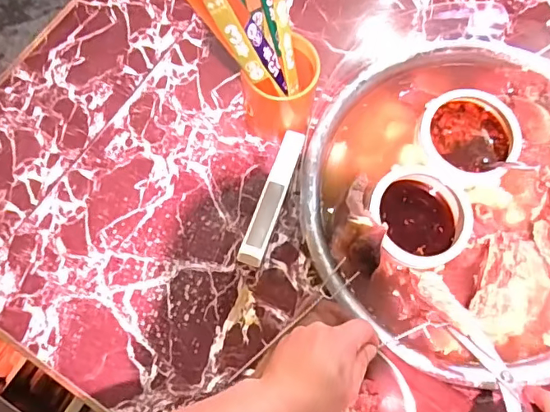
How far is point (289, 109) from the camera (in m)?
0.547
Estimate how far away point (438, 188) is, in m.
0.590
